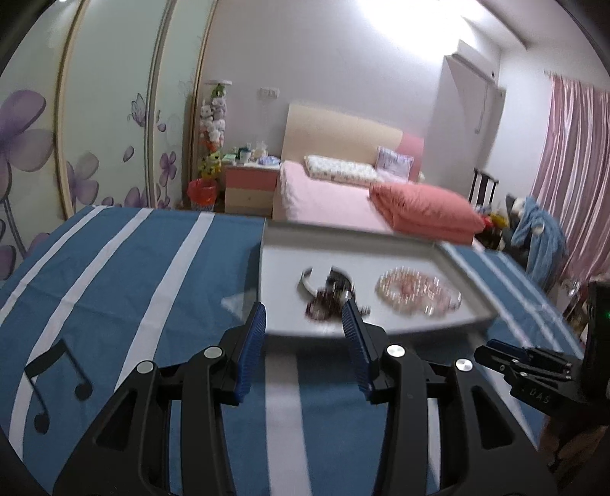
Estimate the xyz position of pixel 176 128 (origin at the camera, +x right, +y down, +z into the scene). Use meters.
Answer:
(-1.025, -0.962, 1.510)

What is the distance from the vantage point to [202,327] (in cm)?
20.9

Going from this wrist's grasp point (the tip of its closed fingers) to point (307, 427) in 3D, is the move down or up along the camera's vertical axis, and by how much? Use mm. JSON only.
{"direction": "down", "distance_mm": 106}

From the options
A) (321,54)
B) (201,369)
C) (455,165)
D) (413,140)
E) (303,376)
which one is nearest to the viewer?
(201,369)

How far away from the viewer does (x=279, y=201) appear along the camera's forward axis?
1.65 metres

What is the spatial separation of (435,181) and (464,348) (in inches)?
111.69

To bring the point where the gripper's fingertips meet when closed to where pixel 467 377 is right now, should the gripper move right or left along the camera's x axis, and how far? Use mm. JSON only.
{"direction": "right", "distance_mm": 55}

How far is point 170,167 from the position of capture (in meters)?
1.57

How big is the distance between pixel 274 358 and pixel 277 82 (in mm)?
2286

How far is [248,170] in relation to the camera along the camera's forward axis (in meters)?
1.86

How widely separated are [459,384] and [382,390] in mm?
27

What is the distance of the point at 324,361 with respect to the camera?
204 mm

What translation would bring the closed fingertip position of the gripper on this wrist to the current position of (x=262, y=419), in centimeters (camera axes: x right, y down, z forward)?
(-3.2, 9.8, 1.5)

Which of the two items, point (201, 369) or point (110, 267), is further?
point (110, 267)

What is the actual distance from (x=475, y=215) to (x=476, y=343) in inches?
53.82

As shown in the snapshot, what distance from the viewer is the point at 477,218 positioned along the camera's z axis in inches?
48.45

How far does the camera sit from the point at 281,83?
1794 millimetres

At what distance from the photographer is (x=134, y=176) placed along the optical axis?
1085 millimetres

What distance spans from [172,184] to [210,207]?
39.7 cm

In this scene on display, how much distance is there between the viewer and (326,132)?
6.683 feet

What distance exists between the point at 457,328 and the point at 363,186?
5.913 ft

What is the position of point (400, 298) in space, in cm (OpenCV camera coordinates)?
(13.3, 6.9, 30.0)

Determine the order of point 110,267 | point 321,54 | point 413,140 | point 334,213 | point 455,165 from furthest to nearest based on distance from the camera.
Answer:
1. point 455,165
2. point 413,140
3. point 321,54
4. point 334,213
5. point 110,267

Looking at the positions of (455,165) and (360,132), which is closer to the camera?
(360,132)

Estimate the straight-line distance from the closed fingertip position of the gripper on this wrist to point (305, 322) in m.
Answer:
0.12

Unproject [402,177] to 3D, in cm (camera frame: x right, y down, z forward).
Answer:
(101.5, -72.3, 220.6)

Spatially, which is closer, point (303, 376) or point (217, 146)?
point (303, 376)
